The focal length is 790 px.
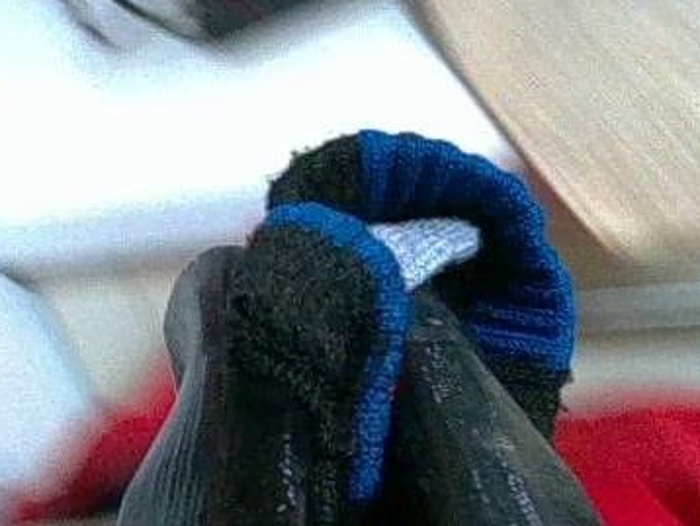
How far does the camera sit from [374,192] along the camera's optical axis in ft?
0.316

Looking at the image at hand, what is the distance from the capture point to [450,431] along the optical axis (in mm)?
65

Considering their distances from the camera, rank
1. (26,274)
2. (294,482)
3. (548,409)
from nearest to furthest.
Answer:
(294,482) → (548,409) → (26,274)

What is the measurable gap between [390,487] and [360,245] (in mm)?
21

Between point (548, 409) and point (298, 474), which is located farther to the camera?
point (548, 409)

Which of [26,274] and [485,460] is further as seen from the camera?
[26,274]

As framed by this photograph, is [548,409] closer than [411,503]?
No

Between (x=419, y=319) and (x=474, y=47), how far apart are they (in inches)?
12.67

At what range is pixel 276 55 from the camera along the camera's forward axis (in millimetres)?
417

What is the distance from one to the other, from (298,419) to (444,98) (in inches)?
11.95

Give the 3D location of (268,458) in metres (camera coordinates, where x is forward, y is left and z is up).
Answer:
(0.059, 0.006, -0.015)

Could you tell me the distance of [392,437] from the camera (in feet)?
0.221

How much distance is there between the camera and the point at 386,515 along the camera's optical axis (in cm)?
6.5

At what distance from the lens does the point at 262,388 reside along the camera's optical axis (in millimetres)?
65

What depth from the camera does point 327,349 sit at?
0.066 meters

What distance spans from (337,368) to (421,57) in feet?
1.098

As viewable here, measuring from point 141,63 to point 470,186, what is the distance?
394 millimetres

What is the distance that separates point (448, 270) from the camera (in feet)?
0.343

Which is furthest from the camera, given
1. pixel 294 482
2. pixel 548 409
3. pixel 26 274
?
pixel 26 274

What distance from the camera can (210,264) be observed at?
0.277 feet

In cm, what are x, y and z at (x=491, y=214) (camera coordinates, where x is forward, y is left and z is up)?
(10.2, -1.7, 0.6)

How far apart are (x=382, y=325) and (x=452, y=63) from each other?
0.321 metres

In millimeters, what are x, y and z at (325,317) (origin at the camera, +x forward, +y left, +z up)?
(67, 2, -5)
